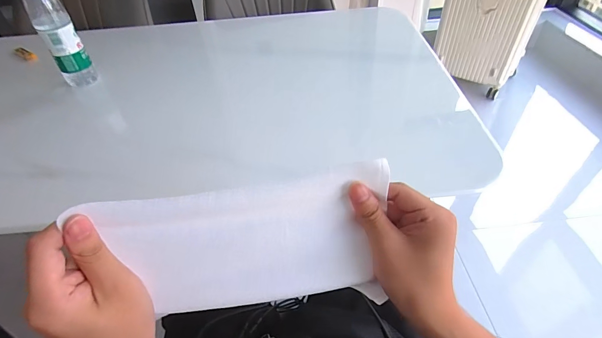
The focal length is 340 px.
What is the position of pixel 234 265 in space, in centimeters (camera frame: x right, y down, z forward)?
(-5.3, 7.8, 27.3)

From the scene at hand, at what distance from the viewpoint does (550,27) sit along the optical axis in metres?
2.274

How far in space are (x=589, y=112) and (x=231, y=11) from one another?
7.237 feet

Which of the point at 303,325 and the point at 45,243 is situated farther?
the point at 303,325

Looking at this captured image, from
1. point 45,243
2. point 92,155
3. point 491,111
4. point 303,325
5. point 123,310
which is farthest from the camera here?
point 491,111

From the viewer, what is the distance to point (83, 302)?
0.221 meters

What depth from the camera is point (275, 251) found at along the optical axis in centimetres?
27.7

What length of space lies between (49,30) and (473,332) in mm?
826

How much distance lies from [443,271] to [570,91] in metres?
2.589

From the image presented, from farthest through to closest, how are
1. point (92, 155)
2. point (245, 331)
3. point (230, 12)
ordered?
point (230, 12) > point (92, 155) > point (245, 331)

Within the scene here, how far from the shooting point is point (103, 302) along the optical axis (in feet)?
0.758

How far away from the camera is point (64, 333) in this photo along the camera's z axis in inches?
8.42

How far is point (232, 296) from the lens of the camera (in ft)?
0.922

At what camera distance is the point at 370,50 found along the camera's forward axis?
1629 millimetres

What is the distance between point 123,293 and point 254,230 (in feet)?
0.334

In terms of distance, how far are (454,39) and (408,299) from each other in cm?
186.7

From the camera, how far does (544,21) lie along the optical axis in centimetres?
224.6

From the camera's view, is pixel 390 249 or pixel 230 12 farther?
pixel 230 12

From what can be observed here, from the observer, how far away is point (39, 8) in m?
0.627

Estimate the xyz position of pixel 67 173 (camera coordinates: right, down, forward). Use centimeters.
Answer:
(-57.7, 1.0, 83.8)

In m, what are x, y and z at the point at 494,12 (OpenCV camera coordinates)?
(0.926, -0.753, 1.623)

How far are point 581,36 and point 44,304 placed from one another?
2825 millimetres
